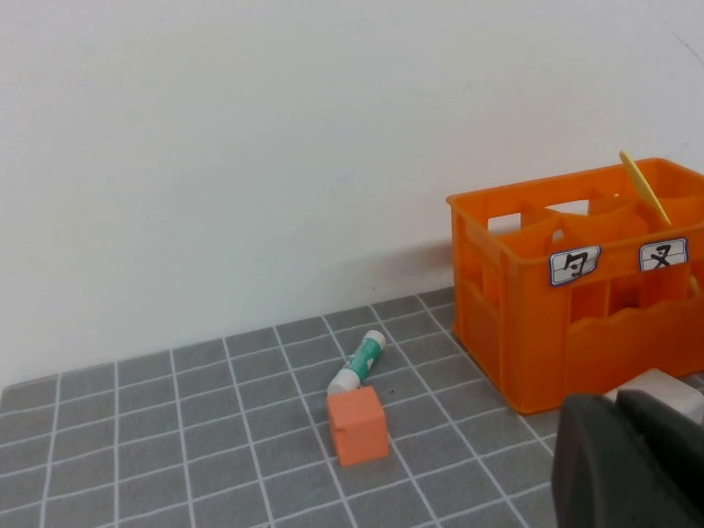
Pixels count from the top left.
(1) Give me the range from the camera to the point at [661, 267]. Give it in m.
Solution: approx. 0.469 metres
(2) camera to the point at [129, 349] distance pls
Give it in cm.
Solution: approx. 64.8 centimetres
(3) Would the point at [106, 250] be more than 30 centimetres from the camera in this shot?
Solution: yes
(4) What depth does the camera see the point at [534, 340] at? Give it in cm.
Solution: approx. 47.3 centimetres
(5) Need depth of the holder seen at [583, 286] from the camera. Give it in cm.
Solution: approx. 47.1 centimetres
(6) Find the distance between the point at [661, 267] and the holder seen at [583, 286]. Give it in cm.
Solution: approx. 5.6 centimetres
